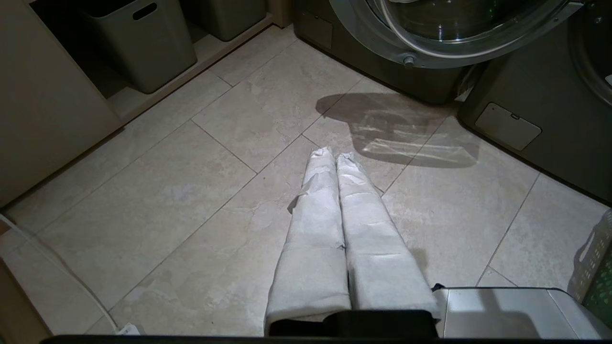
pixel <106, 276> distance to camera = 31.8 in
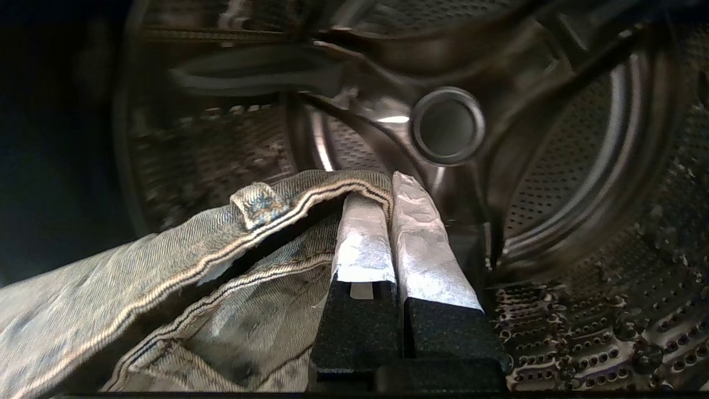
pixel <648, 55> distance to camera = 15.6 in
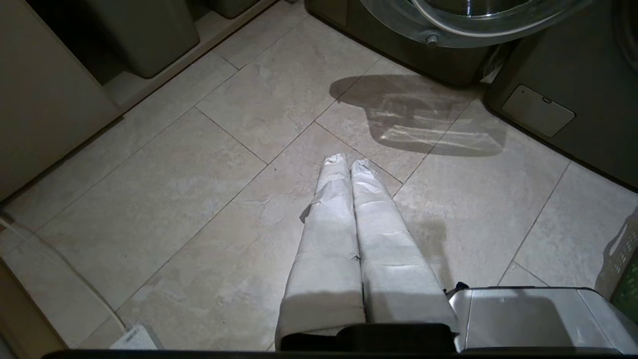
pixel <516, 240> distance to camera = 33.1 in
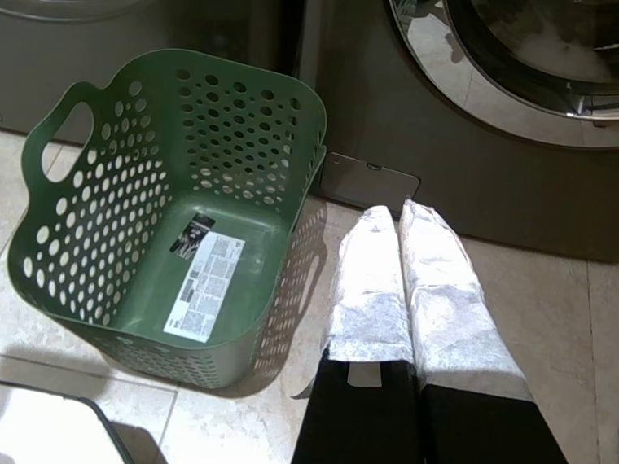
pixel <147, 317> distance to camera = 33.7 in
